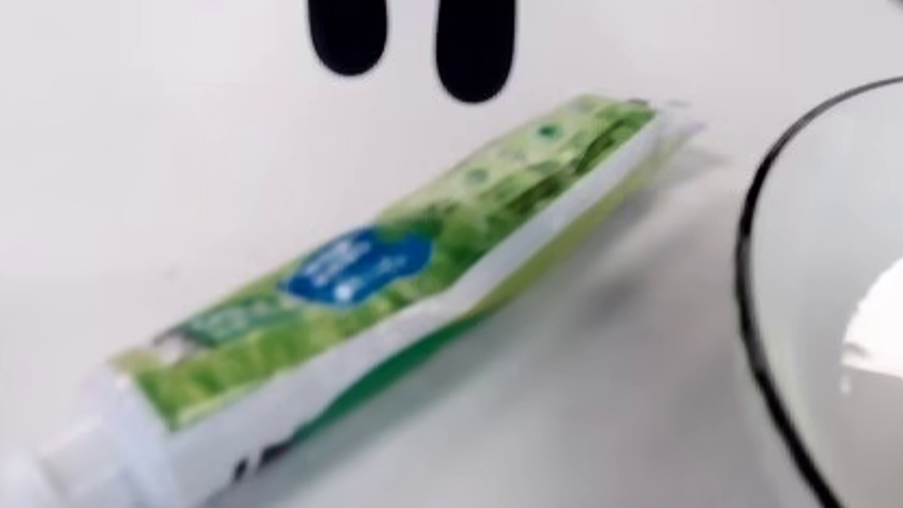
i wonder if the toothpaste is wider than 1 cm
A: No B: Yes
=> B
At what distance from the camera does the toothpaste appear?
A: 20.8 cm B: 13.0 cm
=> B
